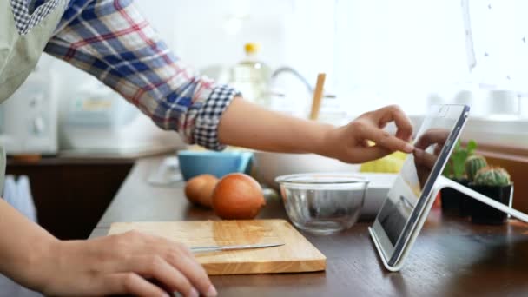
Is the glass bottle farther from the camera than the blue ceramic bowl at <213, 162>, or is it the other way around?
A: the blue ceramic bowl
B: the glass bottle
B
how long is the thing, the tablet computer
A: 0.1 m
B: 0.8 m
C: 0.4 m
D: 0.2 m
D
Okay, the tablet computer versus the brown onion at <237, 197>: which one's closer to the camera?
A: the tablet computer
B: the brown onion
A
